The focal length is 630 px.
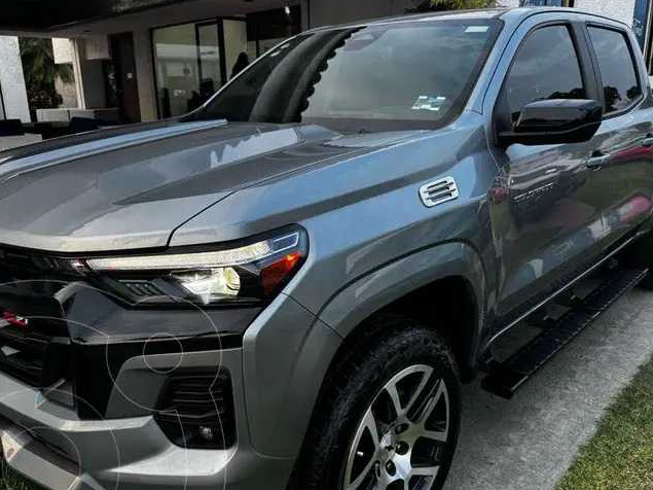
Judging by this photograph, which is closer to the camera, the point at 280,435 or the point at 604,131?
the point at 280,435

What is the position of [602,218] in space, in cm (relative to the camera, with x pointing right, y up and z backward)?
(153, 14, -351)

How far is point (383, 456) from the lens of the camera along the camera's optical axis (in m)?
2.07

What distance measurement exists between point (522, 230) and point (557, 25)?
1305 mm

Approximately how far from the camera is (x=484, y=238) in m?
2.38

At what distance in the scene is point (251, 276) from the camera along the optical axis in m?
1.61

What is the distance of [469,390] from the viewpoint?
351cm

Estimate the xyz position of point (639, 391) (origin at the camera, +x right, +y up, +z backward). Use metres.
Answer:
(1.70, -0.80, -3.41)

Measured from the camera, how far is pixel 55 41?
2506 cm

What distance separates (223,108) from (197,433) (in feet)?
7.24

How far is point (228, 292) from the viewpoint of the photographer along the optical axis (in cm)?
162

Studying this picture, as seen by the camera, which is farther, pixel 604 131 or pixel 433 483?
pixel 604 131

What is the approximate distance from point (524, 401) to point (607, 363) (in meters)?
0.77

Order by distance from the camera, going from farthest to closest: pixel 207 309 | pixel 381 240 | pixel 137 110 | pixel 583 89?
pixel 137 110 > pixel 583 89 > pixel 381 240 > pixel 207 309

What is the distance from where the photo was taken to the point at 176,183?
6.22 feet

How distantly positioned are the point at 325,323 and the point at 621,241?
3042 mm

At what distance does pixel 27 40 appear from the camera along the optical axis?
34.1 meters

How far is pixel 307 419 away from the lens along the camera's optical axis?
1.72 meters

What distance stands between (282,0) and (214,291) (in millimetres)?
12241

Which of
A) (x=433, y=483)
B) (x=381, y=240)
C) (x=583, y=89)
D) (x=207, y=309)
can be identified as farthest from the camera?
(x=583, y=89)

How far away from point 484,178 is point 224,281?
1221mm

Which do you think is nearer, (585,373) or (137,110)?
(585,373)

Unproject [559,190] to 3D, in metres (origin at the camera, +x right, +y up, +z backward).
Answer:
(1.08, 0.25, -2.94)
